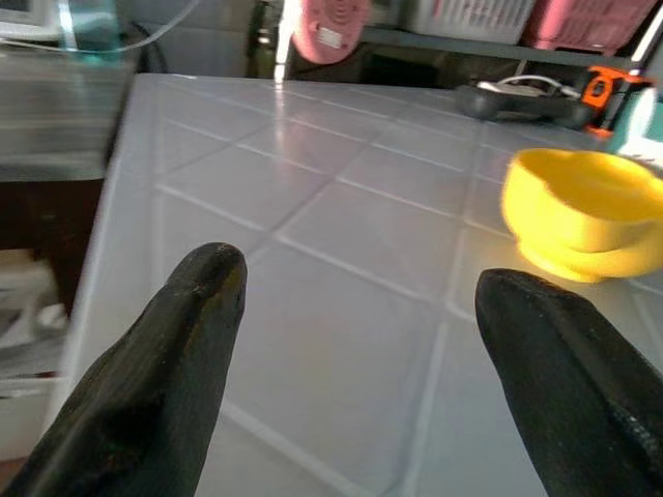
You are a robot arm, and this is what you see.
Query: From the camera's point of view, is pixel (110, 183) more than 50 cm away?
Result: no
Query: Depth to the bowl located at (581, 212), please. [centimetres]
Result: ~20.4 cm
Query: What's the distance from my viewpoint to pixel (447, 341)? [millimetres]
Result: ~200 mm
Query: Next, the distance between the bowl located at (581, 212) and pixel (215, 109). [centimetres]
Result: ~40.7 cm
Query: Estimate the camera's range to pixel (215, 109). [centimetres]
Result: ~48.7 cm
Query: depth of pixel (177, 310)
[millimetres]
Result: ~72 mm
